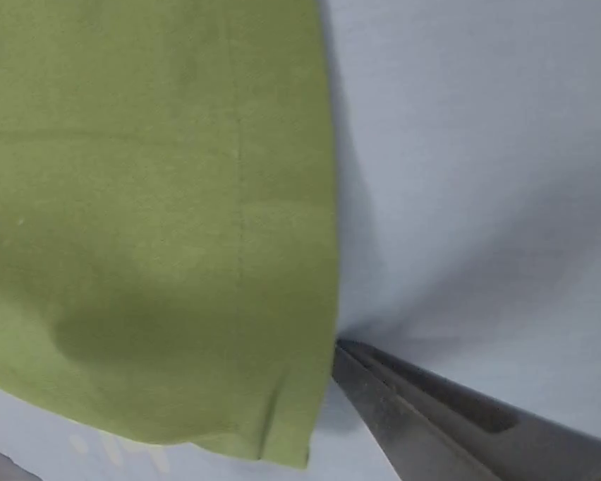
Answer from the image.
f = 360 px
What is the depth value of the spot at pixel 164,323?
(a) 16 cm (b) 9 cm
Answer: (b) 9 cm
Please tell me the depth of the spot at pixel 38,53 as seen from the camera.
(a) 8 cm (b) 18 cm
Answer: (a) 8 cm
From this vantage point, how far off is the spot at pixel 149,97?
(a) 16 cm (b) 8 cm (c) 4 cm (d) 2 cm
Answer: (b) 8 cm
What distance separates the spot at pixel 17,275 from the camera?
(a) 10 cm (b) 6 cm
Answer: (a) 10 cm
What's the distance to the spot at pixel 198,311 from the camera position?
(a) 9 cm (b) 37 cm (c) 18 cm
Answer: (a) 9 cm
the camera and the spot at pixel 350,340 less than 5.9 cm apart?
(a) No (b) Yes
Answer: (a) No
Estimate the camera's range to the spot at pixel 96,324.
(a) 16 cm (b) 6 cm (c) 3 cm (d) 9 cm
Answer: (d) 9 cm
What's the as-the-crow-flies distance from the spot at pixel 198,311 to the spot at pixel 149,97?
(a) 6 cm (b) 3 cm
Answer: (a) 6 cm
